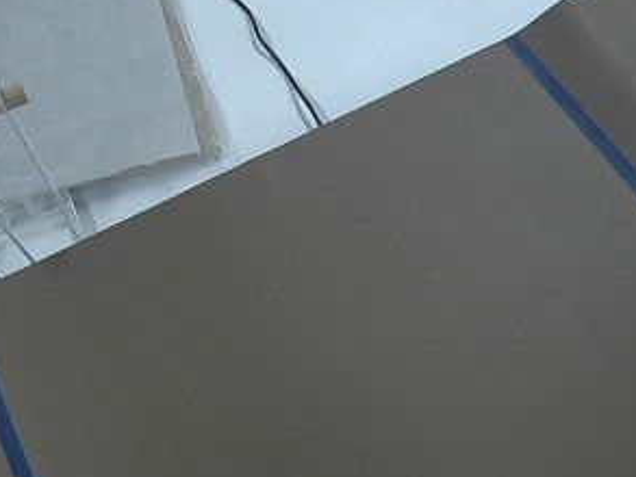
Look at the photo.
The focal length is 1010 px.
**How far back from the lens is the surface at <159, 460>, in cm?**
55.6 centimetres

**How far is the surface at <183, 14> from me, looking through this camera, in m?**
0.891 metres

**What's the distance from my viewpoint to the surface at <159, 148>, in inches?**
31.4 inches

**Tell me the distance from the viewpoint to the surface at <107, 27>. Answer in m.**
0.879 metres

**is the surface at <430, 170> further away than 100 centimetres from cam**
No

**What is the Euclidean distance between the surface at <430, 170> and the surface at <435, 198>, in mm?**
22 millimetres

